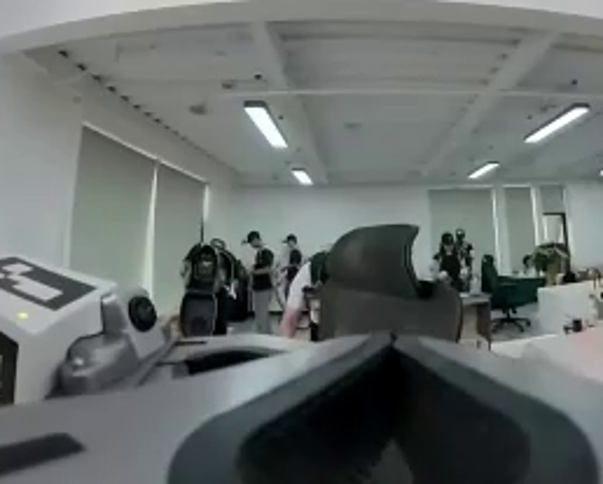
I need to know which of point (164,87) and point (599,363) is farther from the camera.
point (164,87)
nearer the camera? point (550,132) or point (531,286)
point (550,132)
What's the depth of point (482,59) in this frame? Answer in m. Round it. Just the number.
2.4
Could you work out the distance between point (164,87) and point (115,52)? Answer in m. Round it. Just the number.
0.7
Estimate the distance that separates point (188,80) and point (599,363). Answer in m. Round it. Just the number.
3.5
Is distance camera to point (188,80) smaller than 2 metres?
No
In this picture, how far from the camera is point (115,52)? Answer in m. Round it. Just the number.
2.6
Between point (482,59) and point (550,132), what's the distance? Answer in m. Round it. Just the number.
1.6
